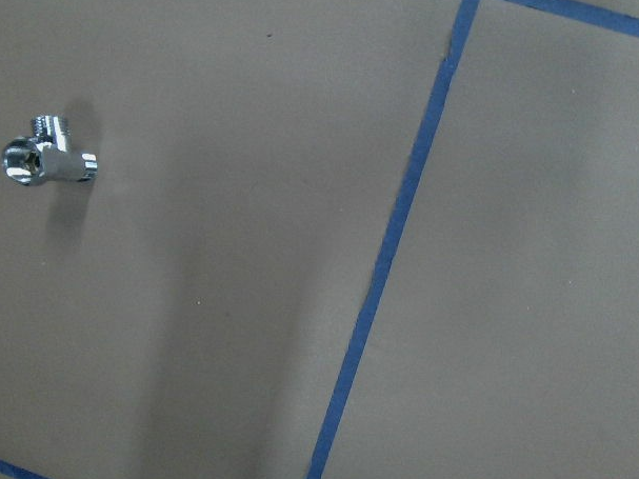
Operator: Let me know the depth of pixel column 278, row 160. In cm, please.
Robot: around 31 centimeters
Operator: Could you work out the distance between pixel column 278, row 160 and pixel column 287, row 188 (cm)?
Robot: around 2 centimeters
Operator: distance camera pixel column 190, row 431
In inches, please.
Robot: around 13 inches
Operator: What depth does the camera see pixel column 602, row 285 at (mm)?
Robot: around 296 millimeters
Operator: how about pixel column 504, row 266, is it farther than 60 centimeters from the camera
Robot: no
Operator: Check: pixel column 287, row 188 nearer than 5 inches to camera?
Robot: no
